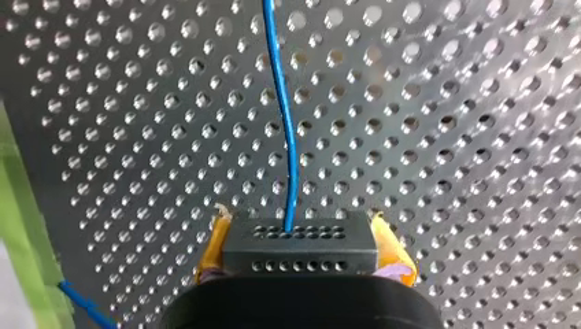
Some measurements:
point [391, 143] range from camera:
24.4 centimeters
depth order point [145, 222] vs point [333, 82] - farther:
point [145, 222]
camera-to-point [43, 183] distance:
29.3 centimeters
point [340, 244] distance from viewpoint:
10.9 centimeters
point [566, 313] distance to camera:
27.5 centimeters
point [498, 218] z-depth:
25.2 centimeters
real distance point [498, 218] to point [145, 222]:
23.4 centimeters
